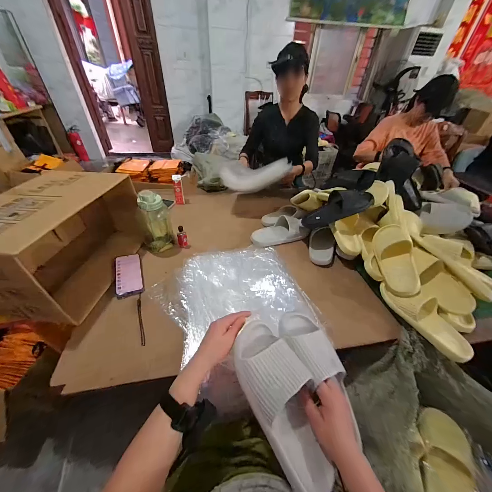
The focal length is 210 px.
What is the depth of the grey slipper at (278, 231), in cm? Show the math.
Edge pixels: (250, 240), (307, 229)
True span parallel to the image plane: about 25.2 cm
Span in the image = sqrt((307 - 250)^2 + (240 - 229)^2) = 58 px
Distance from the camera = focal length * true span / span in the image = 210 * 25.2 / 58 = 91.2 cm
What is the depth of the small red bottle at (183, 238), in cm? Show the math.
Edge pixels: (179, 225), (184, 248)
True span parallel to the image plane: about 8.9 cm
Span in the image = sqrt((184 - 179)^2 + (248 - 225)^2) = 24 px
Distance from the camera = focal length * true span / span in the image = 210 * 8.9 / 24 = 77.9 cm
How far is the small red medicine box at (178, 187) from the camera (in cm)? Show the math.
Edge pixels: (176, 174), (180, 204)
True span parallel to the image plane: about 15.5 cm
Span in the image = sqrt((180 - 176)^2 + (204 - 174)^2) = 30 px
Distance from the camera = focal length * true span / span in the image = 210 * 15.5 / 30 = 108.5 cm
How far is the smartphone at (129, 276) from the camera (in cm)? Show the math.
Edge pixels: (129, 255), (129, 296)
True span parallel to the image plane: about 13.7 cm
Span in the image = 296 - 255 = 41 px
Distance from the camera = focal length * true span / span in the image = 210 * 13.7 / 41 = 70.2 cm
